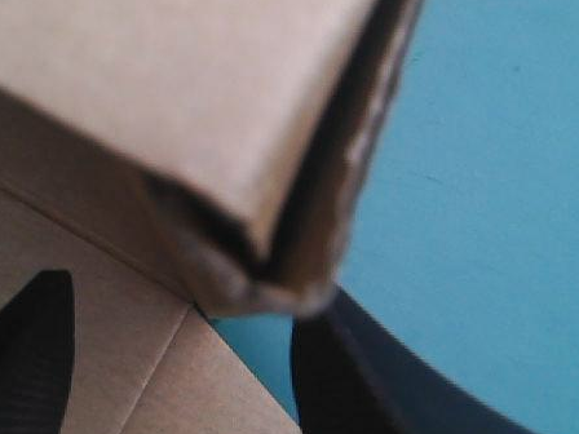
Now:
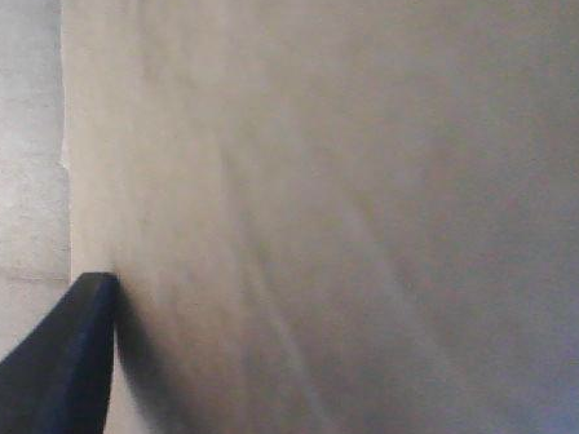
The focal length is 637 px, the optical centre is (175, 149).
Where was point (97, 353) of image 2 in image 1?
on the gripper
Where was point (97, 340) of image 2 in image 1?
on the gripper
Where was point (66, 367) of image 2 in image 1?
on the gripper
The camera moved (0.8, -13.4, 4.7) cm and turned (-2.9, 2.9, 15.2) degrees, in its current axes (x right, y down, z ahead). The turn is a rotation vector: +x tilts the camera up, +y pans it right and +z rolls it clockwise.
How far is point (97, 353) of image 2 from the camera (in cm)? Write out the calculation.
Match in image 1: it moves with the camera, so can't triangulate
Depth by eye ≈ 9.9 cm
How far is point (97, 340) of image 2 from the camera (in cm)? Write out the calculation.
Match in image 1: it moves with the camera, so can't triangulate
Depth by eye ≈ 9.9 cm
